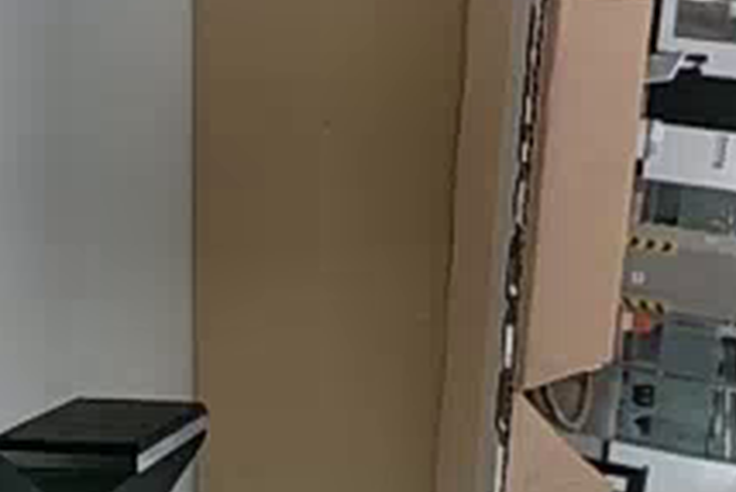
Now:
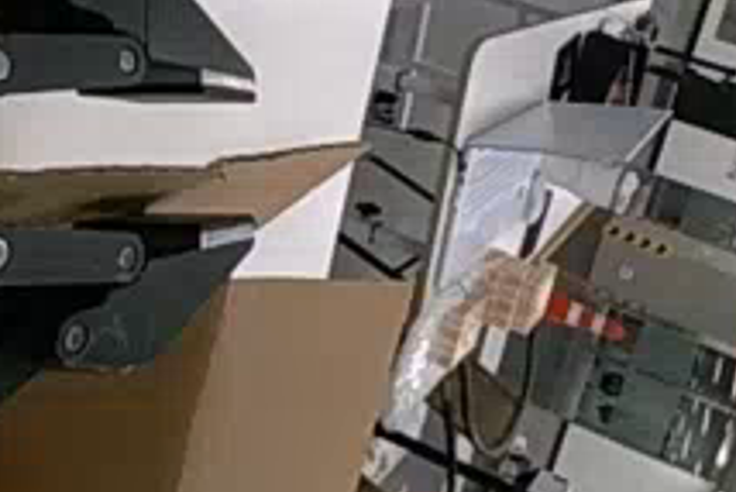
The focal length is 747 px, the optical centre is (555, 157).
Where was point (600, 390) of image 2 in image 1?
[633, 403]
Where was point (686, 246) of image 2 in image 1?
[689, 238]
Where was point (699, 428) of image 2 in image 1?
out of view
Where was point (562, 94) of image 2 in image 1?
hidden
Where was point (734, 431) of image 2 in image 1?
out of view
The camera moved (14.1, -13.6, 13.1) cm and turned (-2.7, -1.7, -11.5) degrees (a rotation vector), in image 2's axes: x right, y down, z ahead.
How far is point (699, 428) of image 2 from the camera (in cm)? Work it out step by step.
Same point in image 1: out of view, so can't triangulate
Estimated depth ≈ 973.5 cm
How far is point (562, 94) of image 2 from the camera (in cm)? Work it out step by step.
Same point in image 1: hidden, so can't triangulate
Estimated depth ≈ 145.9 cm
